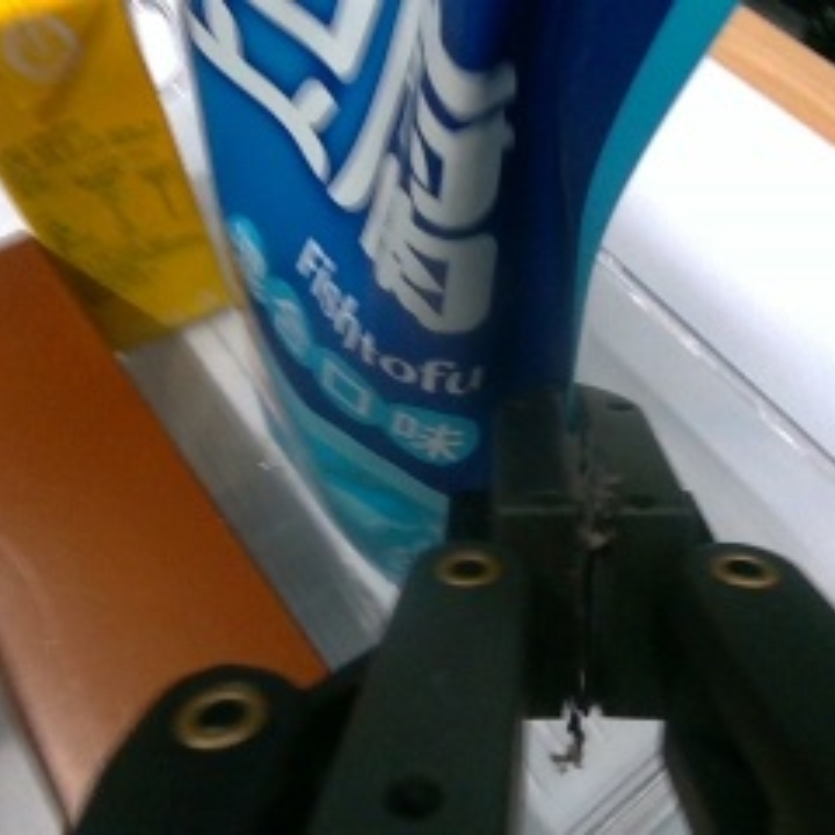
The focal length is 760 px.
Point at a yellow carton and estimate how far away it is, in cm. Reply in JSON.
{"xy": [33, 60], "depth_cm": 15.8}
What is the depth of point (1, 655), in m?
0.136
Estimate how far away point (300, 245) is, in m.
0.125
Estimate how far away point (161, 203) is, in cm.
20.3
